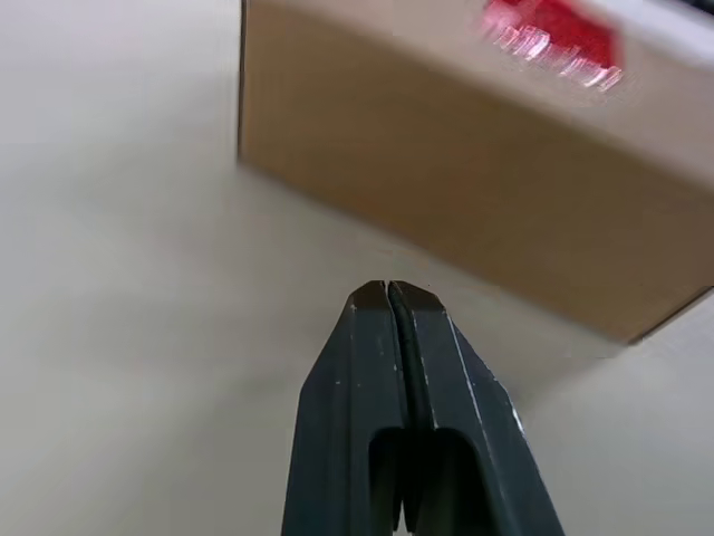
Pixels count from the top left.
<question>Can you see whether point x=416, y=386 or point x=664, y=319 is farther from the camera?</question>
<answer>Point x=664, y=319 is farther.</answer>
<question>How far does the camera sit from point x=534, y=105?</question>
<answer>Close to 111 millimetres.</answer>
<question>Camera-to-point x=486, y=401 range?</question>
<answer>Estimated at 60 millimetres.</answer>
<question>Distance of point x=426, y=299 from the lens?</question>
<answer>Depth: 78 millimetres.</answer>
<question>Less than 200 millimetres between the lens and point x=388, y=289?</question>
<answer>Yes</answer>
